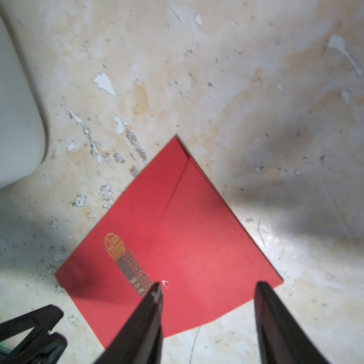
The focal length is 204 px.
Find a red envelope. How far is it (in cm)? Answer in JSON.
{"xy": [187, 226], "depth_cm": 14.5}
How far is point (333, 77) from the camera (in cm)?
9.4
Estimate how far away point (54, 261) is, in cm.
22.8
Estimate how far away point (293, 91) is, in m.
0.101
